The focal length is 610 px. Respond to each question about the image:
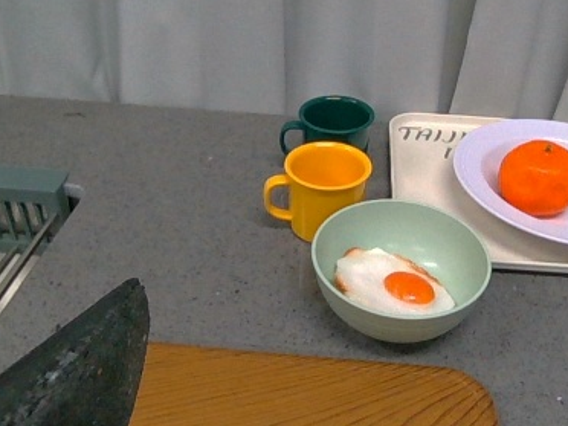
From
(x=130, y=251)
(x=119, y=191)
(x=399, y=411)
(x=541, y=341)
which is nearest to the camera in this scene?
(x=399, y=411)

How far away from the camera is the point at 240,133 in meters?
0.72

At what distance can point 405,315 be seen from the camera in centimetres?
39.7

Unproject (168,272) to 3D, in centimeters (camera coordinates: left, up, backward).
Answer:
(9.5, -4.9, -52.0)

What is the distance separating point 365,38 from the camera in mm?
684

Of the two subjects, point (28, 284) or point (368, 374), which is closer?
point (368, 374)

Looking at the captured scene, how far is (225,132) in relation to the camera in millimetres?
720

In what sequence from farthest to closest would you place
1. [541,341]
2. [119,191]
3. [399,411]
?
1. [119,191]
2. [541,341]
3. [399,411]

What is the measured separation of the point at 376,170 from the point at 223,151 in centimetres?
17.0

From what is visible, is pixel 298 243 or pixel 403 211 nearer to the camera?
pixel 403 211

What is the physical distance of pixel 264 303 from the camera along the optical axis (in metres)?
0.49

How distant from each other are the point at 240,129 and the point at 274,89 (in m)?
0.06

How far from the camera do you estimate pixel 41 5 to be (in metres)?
0.71

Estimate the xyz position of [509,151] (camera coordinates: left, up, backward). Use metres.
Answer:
(-0.246, 0.067, -0.645)

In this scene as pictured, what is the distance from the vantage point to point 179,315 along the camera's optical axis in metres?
0.48

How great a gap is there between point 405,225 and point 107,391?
1.425 feet

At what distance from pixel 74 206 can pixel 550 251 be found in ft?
1.53

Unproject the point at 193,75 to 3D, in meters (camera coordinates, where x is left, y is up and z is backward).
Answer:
(0.108, 0.165, -0.739)

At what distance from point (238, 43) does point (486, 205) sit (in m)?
0.34

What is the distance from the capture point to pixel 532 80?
0.69 metres

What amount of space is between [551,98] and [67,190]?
1.814 ft

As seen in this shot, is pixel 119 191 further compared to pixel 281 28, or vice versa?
pixel 281 28

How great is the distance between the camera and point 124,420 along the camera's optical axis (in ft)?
0.31
